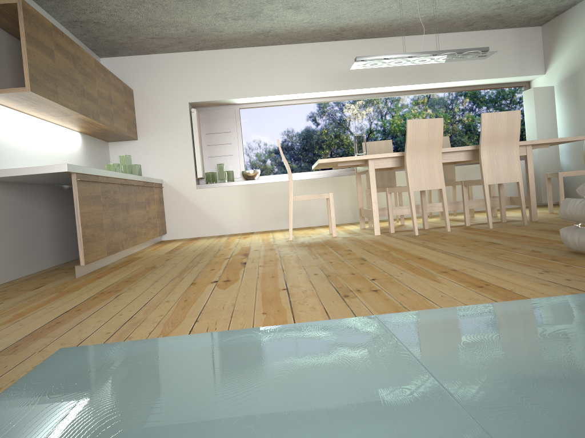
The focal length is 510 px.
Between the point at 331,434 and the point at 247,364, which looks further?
the point at 247,364

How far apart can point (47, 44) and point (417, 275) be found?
330cm

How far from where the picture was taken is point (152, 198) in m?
6.00

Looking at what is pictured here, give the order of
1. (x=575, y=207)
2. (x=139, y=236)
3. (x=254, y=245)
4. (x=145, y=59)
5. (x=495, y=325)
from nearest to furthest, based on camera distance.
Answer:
1. (x=495, y=325)
2. (x=575, y=207)
3. (x=254, y=245)
4. (x=139, y=236)
5. (x=145, y=59)

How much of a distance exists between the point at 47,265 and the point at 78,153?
4.92 ft

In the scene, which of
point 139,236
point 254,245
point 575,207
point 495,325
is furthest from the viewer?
point 139,236

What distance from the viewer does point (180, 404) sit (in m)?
1.17

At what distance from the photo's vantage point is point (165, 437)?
3.31 ft

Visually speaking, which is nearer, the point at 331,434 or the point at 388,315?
the point at 331,434

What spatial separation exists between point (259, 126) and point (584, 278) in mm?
5494

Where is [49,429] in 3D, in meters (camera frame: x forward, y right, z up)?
(1.10, -0.53, -0.49)

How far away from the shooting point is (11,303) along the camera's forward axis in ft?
9.16

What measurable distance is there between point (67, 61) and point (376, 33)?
12.8ft

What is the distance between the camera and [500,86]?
24.0ft

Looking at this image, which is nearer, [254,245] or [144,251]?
[254,245]

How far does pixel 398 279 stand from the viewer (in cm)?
246

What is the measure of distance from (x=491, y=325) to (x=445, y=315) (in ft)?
0.63

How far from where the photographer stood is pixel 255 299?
230cm

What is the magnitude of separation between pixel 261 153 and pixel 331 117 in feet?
3.70

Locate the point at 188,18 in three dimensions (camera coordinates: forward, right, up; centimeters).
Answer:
(546, -112, 200)

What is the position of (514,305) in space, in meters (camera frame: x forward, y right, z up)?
(1.78, 0.78, -0.36)

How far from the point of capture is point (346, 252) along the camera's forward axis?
3669 millimetres

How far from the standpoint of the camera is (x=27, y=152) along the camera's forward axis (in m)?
4.27
